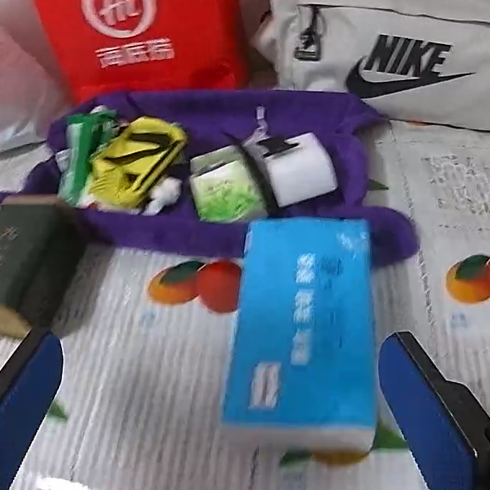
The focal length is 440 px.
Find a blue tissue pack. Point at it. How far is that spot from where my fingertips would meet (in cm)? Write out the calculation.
Where the fingertips would meet: pixel (224, 337), depth: about 12.9 cm
Blue tissue pack: pixel (302, 370), depth: about 23.9 cm
Forward = object depth - fingertip depth = 23.9 - 12.9 = 11.0 cm
Right of the fingertips: about 4.5 cm
Down from the fingertips: about 5.2 cm
Distance = sqrt(forward^2 + right^2 + down^2) = sqrt(11.0^2 + 4.5^2 + 5.2^2) = 13.0 cm
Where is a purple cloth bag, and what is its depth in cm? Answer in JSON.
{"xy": [213, 116], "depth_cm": 51.9}
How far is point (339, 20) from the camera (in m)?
0.437
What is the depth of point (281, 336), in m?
0.258
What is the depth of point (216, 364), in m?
0.316
